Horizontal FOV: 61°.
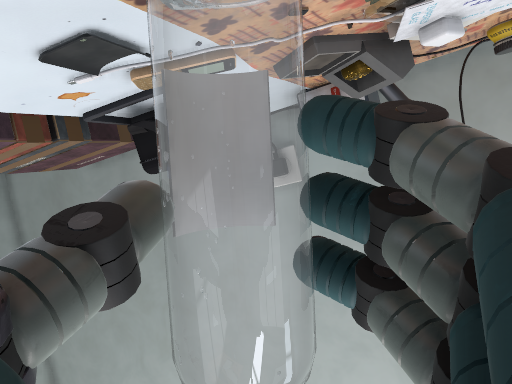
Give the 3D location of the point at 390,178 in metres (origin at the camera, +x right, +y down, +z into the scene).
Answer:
(0.049, -0.005, 0.158)

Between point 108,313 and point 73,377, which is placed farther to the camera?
point 73,377

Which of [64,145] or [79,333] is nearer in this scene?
[64,145]

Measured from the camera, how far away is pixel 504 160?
0.115m

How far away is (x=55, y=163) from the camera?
3.503 ft

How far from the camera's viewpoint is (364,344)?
951mm

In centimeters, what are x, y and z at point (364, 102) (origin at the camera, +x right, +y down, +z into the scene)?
(4.2, -3.5, 16.8)

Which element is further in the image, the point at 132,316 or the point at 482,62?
the point at 132,316

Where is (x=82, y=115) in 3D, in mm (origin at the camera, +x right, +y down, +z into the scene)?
(-245, -108, 613)

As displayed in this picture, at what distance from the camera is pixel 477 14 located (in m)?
0.506

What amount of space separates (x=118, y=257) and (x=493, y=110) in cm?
81.3

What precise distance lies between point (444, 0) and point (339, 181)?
338mm

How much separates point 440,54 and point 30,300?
2.626 feet

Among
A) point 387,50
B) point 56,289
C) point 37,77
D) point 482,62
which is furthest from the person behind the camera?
point 482,62

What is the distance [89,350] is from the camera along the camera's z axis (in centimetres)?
136.4

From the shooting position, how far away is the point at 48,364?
145.8 centimetres

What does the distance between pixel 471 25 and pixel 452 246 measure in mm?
597

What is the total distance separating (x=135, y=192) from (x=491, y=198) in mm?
132

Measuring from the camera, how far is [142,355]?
126.1cm

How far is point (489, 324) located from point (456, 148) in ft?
0.200

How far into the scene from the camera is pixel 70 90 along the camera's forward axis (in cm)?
49.6

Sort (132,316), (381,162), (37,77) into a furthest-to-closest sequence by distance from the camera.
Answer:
(132,316), (37,77), (381,162)

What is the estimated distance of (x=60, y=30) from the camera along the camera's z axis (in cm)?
34.6
